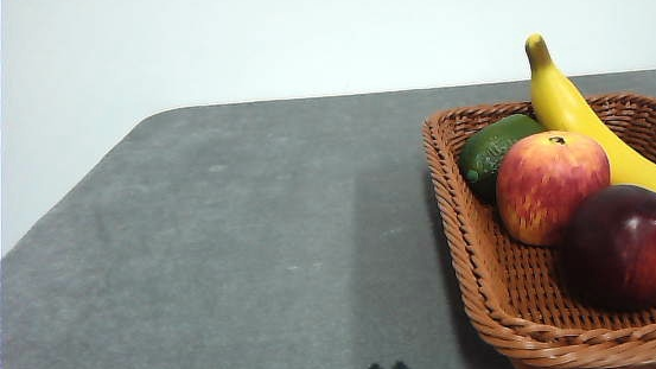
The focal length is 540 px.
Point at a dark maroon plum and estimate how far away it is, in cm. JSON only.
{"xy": [625, 246], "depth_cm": 26.8}
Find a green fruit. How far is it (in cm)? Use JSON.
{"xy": [492, 153], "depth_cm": 38.3}
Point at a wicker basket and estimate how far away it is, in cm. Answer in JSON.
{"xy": [558, 338], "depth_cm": 21.4}
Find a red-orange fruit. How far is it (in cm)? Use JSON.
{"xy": [552, 183], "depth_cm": 31.8}
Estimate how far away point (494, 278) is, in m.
0.288
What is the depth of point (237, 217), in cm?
43.8
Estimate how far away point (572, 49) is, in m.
0.702
